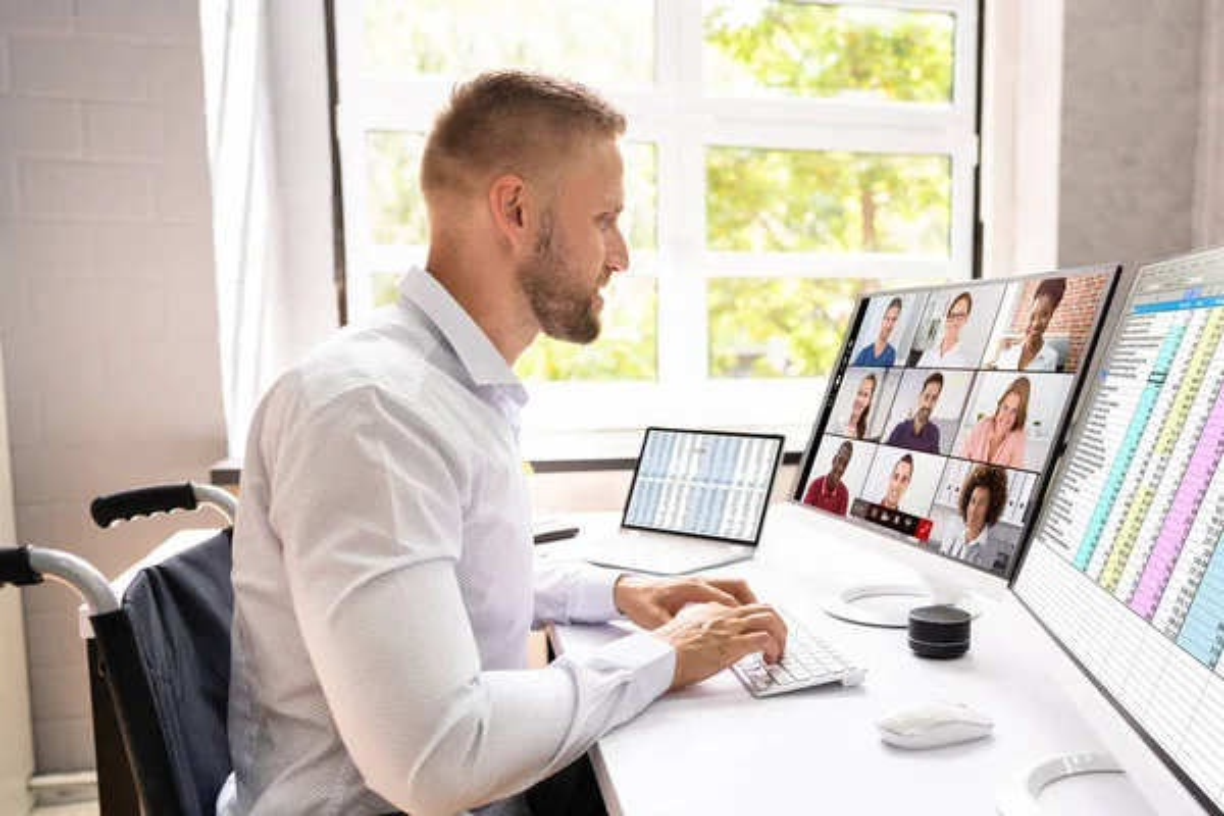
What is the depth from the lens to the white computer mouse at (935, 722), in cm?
75.1
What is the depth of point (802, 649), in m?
0.904
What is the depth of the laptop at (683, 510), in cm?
151.9
